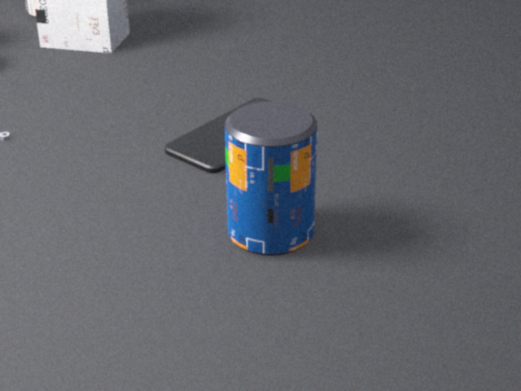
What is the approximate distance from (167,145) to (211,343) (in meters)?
0.292

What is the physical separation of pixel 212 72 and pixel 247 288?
0.418m

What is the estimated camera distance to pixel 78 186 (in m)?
0.843

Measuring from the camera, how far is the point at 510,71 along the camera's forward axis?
106.4cm

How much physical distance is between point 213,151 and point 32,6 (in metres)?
0.463

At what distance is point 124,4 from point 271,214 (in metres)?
0.522

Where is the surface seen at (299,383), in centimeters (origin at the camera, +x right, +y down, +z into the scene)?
(2.7, 12.9, 62.0)

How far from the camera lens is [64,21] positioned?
1105mm

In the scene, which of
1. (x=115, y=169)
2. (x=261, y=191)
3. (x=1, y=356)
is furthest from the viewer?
(x=115, y=169)

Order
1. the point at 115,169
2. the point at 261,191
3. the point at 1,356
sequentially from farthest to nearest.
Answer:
the point at 115,169 > the point at 261,191 > the point at 1,356

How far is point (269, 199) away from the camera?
0.714 m

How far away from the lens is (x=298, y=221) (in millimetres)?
734

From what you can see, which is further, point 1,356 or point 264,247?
point 264,247

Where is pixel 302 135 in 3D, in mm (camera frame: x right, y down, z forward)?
(33, -46, 698)

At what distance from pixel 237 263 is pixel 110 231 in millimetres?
121

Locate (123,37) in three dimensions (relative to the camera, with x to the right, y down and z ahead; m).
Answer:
(-0.175, -0.201, 1.148)

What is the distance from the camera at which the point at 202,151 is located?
883mm

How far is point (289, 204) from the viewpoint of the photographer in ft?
2.361

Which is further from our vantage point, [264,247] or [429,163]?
[429,163]

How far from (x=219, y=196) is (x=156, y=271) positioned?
12.4 centimetres

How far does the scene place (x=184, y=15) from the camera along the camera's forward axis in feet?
4.017

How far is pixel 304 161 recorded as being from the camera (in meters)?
0.708

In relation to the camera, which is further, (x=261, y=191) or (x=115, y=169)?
(x=115, y=169)
